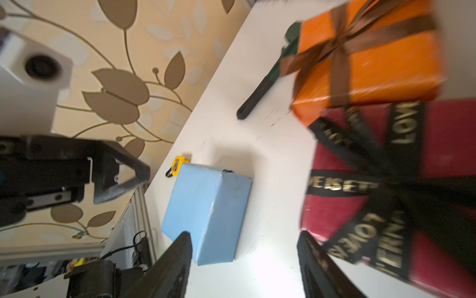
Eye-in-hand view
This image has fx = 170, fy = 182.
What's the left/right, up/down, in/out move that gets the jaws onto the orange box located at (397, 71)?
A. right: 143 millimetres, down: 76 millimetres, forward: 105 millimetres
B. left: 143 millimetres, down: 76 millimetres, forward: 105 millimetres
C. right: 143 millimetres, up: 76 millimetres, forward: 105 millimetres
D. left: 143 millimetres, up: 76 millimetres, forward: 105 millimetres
C.

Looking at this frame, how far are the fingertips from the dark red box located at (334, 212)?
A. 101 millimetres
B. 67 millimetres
A.

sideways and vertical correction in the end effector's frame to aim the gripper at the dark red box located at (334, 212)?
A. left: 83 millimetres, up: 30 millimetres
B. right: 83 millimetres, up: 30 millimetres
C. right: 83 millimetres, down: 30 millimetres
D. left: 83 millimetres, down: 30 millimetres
C.

